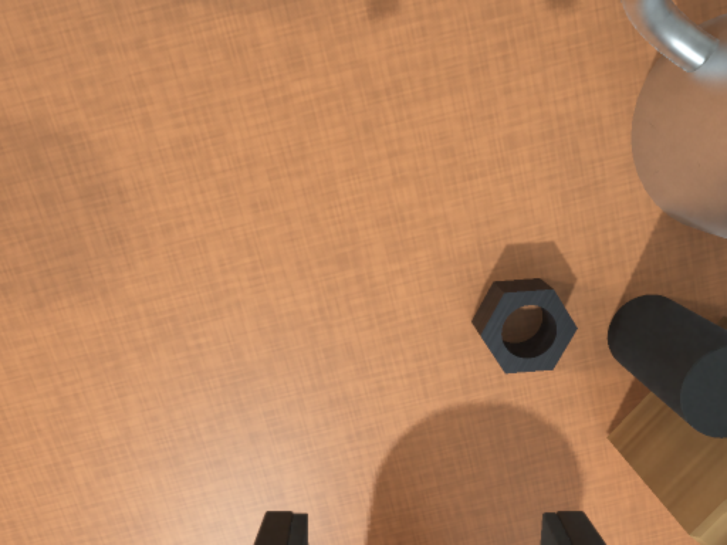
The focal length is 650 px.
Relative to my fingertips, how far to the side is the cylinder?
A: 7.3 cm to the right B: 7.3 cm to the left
A
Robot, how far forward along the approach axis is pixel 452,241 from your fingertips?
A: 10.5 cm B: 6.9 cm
A
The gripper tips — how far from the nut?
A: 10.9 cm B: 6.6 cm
A
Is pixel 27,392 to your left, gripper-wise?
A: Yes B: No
A
